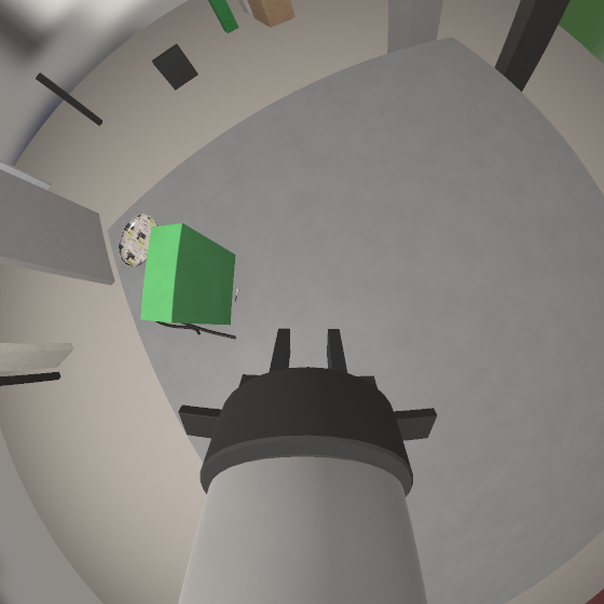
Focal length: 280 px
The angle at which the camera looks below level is 78 deg.
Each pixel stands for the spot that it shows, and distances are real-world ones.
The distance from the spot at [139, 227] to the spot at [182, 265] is 35.0 cm.
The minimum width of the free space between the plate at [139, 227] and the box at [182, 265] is 14.7 cm.
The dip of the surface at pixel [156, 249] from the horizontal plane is 0 deg.
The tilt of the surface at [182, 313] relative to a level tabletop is 90 deg.
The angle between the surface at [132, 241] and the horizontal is 0 deg.
